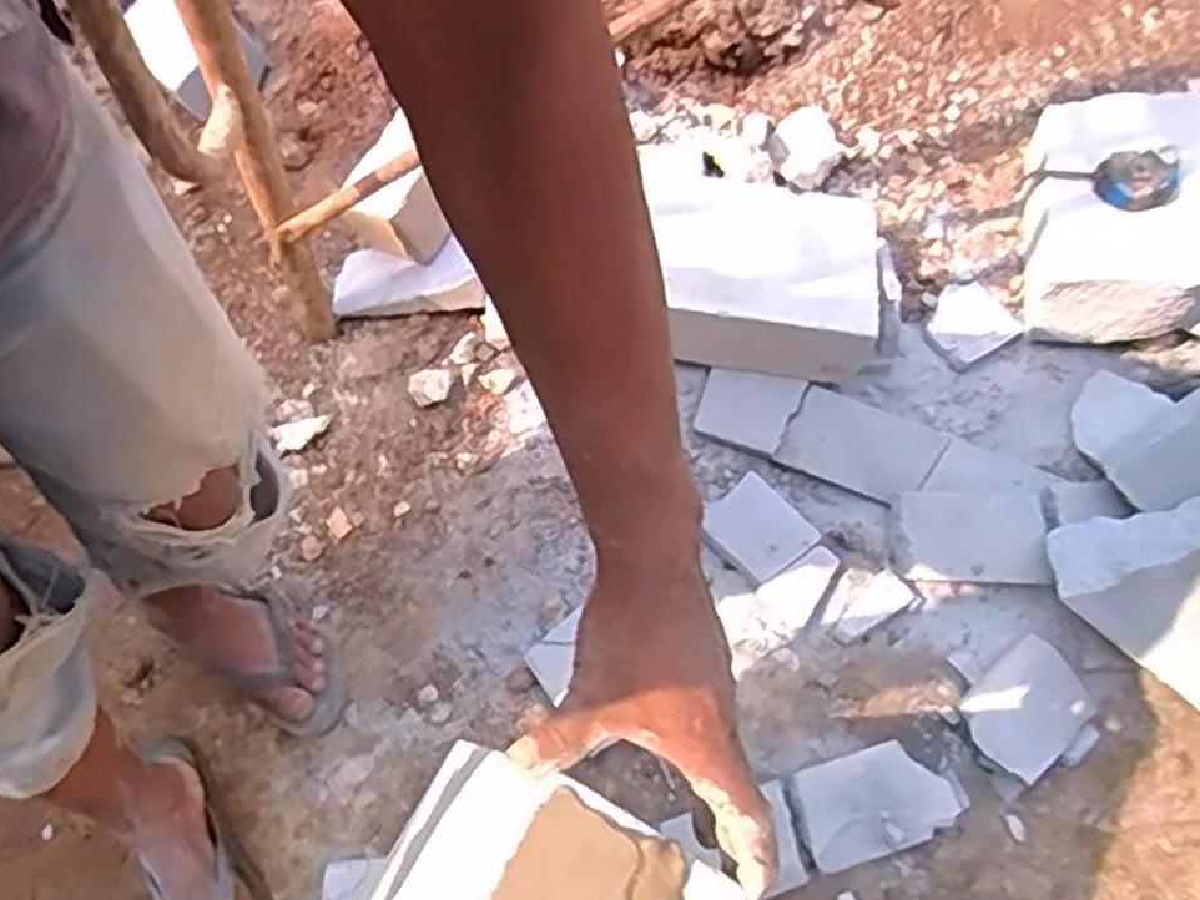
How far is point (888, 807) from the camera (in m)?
0.976
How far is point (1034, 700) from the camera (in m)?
1.017
